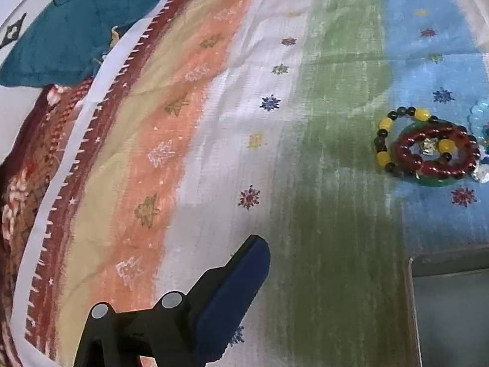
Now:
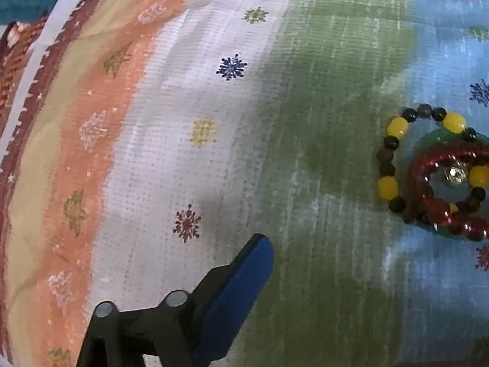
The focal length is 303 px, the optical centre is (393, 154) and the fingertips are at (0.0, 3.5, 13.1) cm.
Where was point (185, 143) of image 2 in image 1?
[244, 149]
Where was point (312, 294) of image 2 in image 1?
[338, 227]
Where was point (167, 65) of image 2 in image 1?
[220, 105]
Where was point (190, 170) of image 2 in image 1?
[250, 163]
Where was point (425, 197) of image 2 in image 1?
[408, 159]
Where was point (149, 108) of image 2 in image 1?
[211, 133]
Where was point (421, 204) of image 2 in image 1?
[405, 164]
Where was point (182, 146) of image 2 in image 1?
[242, 151]
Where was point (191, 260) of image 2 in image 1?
[252, 219]
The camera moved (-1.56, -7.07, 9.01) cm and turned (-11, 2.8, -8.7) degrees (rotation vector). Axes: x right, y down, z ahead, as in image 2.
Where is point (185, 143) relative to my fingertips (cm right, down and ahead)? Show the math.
Match in image 1: (244, 149)
Lens distortion: significant, but it mostly cancels in the depth
With the camera's turn undone = (244, 149) rotated by (11, -2.8, 8.7) degrees = (228, 64)
Disparity in y = 64 - 143 = -79 px
Pixels from centre = 64 - 154 = -90 px
Depth = (focal length * move down - pixels from centre * move ahead) / disparity = (303 * (-7.07) - (-90) * 9.01) / (-79) = (-2142.21 - (-810.9)) / (-79) = -1331.31 / (-79) = 16.9 cm
Right of the camera ~ -14.0 cm
Down from the camera ~ -0.7 cm
Offset = (right, down, depth) - fingertips = (-14.0, -0.7, 16.9) - (0.0, 3.5, 13.1) = (-14.0, -4.2, 3.8) cm
Would closing now pinch that exact spot? no
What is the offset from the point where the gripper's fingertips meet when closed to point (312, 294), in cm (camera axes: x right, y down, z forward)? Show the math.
Match in image 1: (338, 227)
Lens distortion: too large to triangulate
Depth ~ 14.8 cm
Right of the camera ~ -4.4 cm
Down from the camera ~ 7.6 cm
Offset = (right, down, depth) - fingertips = (-4.4, 7.6, 14.8) - (0.0, 3.5, 13.1) = (-4.4, 4.1, 1.7) cm
Would closing now pinch that exact spot? no
